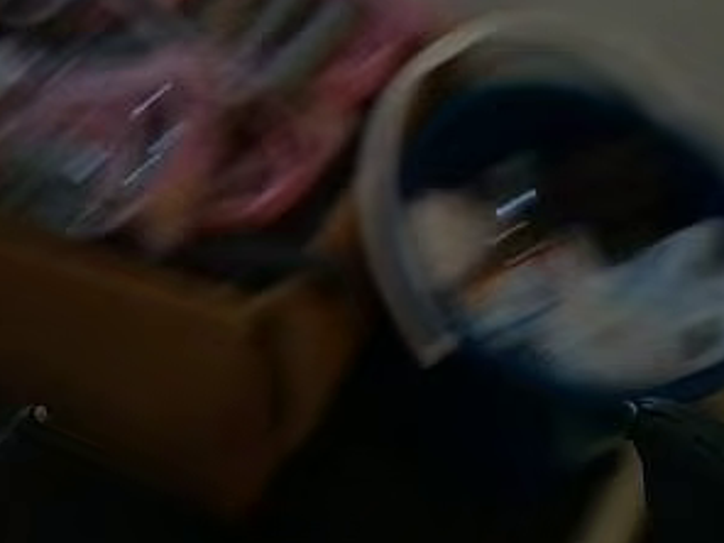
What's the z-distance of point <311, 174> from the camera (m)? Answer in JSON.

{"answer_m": 0.714}

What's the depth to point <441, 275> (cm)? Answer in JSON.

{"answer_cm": 77.2}

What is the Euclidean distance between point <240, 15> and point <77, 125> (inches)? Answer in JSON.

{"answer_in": 5.8}

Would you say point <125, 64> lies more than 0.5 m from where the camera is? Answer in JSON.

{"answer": true}

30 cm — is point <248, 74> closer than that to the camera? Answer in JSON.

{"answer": false}

